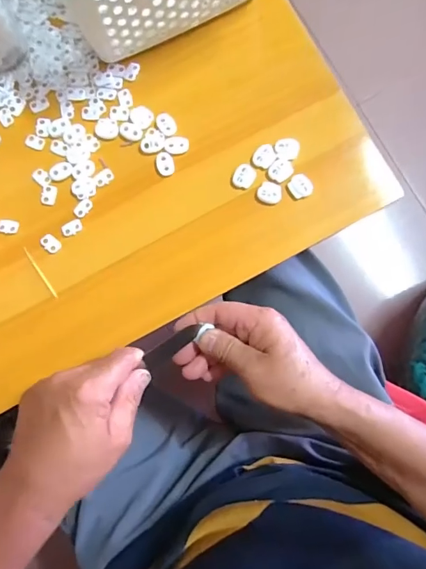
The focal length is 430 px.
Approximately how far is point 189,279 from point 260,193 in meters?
0.106

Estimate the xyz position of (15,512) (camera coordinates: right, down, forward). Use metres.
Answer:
(-0.133, 0.153, 0.286)

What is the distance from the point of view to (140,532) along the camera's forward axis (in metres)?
0.453

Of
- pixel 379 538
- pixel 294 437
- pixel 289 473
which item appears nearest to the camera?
pixel 379 538

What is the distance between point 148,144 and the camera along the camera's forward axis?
16.17 inches

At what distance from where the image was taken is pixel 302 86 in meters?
0.432

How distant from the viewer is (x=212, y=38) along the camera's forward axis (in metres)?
0.435

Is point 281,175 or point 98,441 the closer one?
point 98,441

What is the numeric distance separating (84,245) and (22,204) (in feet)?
0.242

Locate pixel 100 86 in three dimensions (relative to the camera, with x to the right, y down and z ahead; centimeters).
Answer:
(-11.1, -19.5, 42.0)

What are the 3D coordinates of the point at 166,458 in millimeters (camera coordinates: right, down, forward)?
(-53, 197, 483)

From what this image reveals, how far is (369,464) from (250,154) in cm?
29.4

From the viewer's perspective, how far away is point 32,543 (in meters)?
0.286

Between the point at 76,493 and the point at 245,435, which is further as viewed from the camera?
the point at 245,435

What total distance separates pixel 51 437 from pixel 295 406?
0.181 meters

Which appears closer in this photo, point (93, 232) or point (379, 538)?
point (379, 538)

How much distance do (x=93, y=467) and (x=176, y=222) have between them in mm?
224

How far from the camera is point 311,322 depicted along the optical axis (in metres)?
0.487

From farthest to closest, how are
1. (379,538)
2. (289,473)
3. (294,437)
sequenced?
1. (294,437)
2. (289,473)
3. (379,538)

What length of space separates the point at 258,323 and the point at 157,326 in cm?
10.7

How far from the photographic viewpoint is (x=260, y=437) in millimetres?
462

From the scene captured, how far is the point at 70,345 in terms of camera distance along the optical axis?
403mm

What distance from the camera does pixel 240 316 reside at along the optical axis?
0.356m
